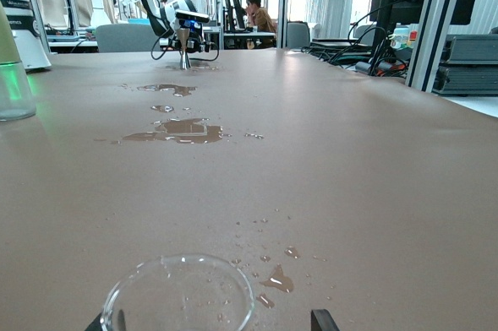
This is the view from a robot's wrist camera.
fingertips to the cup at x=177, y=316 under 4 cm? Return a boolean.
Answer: true
